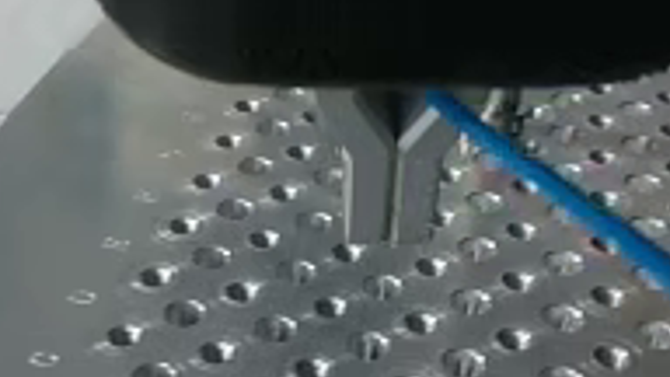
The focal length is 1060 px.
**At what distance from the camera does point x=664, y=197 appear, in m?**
0.275 m

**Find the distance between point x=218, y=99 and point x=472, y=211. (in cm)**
8.3 cm

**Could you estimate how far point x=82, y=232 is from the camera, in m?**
0.248 m

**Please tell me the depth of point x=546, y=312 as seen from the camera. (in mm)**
237 mm

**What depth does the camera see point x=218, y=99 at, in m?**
0.302 m

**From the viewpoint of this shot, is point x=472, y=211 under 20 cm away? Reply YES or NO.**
NO

